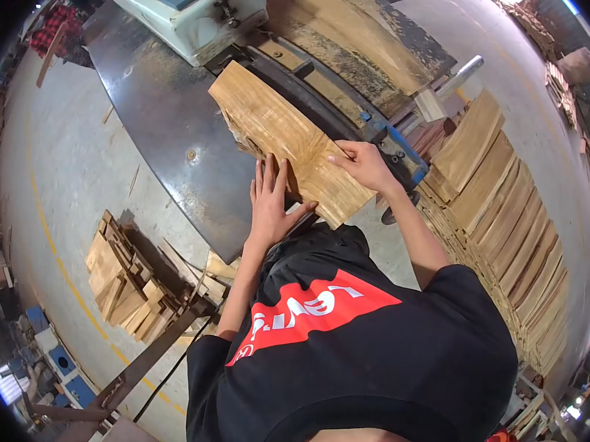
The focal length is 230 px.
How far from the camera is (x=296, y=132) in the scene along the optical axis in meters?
0.459

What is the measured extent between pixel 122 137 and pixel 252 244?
5.756 ft

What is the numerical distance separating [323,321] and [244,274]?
238 mm

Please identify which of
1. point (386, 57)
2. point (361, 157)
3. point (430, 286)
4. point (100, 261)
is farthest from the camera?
point (100, 261)

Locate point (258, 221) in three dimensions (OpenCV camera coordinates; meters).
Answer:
(-0.073, 0.000, 0.444)

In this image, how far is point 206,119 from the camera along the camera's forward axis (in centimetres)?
52.9

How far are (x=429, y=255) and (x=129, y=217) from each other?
72.33 inches

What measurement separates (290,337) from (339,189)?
12.48 inches

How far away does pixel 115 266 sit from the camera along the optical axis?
106.2cm

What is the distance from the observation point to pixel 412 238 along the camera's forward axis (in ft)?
1.240

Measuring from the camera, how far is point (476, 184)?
0.633 meters

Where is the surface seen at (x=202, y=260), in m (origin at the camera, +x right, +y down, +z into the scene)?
(-0.623, 0.259, 1.418)

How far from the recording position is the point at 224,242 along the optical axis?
1.787ft

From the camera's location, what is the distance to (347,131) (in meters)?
0.513

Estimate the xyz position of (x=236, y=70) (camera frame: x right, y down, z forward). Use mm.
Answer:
(-155, -386, 475)

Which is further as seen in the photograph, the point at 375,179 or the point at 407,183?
the point at 407,183

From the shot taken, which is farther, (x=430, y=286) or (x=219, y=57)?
(x=219, y=57)

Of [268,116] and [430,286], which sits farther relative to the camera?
[268,116]

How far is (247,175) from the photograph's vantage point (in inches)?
20.58

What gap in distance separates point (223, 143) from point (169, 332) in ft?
3.140

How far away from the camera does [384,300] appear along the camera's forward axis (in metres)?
0.226

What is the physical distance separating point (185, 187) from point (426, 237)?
564 mm

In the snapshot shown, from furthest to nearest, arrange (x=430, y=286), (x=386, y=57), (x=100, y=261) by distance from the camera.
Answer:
(x=100, y=261) → (x=386, y=57) → (x=430, y=286)
